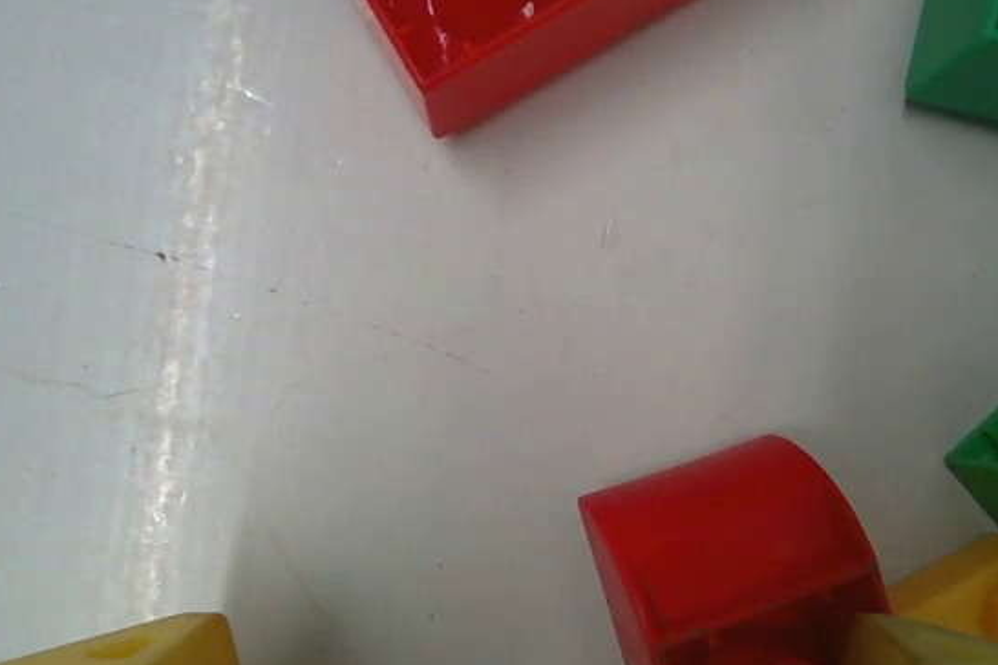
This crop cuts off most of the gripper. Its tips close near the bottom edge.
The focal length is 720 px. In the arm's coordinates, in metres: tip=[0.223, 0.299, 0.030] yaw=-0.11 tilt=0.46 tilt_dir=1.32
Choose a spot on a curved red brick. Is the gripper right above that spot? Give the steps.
Curved red brick: pixel (735, 561)
Spot straight below the gripper: (532, 609)
Offset right in the image ≈ 0.025 m
Offset up in the image ≈ 0.013 m
Image right, in the arm's axes = (cos(yaw), sin(yaw)) = (cos(-0.11), sin(-0.11)) = (0.994, -0.110)
Image up, in the arm's axes = (-sin(yaw), cos(yaw)) = (0.110, 0.994)
Move = offset right × image right + offset up × image up = 0.025 × (0.994, -0.110) + 0.013 × (0.110, 0.994) = (0.026, 0.010) m
New position = tip + move = (0.223, 0.299) + (0.026, 0.010) = (0.249, 0.309) m
Length of the move = √(0.026² + 0.010²) = 0.028 m
Lined up (within 0.02 m)? 0.028 ≥ 0.02, so no
